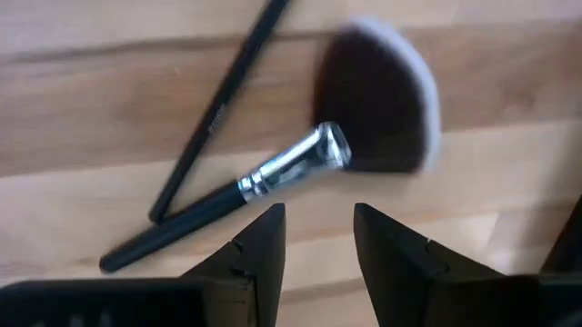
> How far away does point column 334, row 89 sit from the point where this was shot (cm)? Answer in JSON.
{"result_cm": 11.2}
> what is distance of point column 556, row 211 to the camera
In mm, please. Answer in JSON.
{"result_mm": 171}
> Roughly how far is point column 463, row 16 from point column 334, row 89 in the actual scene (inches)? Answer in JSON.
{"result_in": 2.2}
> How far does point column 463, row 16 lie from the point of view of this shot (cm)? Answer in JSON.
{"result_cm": 10.9}
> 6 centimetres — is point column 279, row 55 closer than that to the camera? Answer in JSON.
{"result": false}
